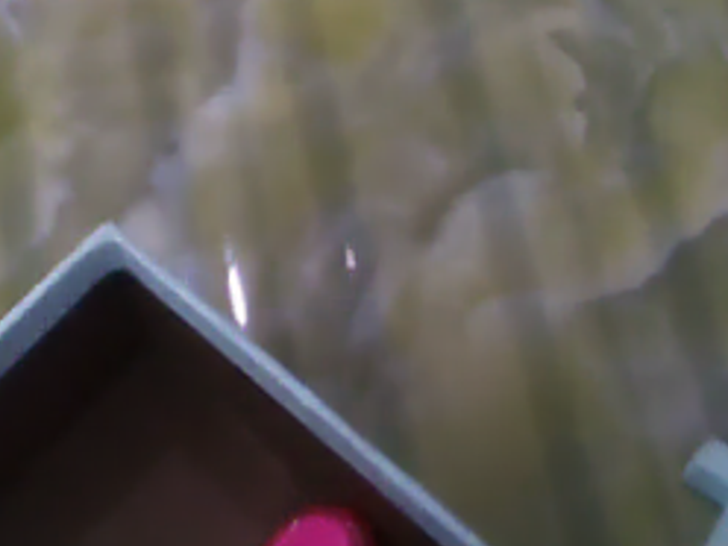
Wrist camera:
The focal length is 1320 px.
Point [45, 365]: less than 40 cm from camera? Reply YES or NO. YES
